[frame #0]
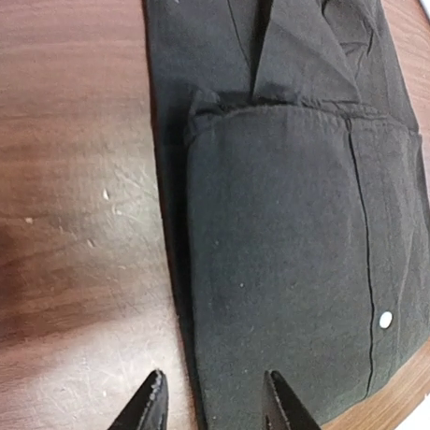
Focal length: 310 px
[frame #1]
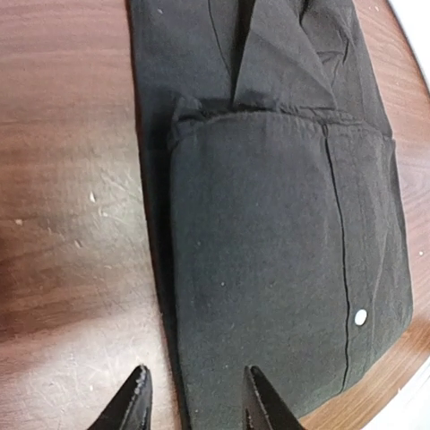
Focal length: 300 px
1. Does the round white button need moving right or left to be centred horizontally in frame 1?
left
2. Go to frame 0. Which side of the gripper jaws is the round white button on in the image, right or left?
right
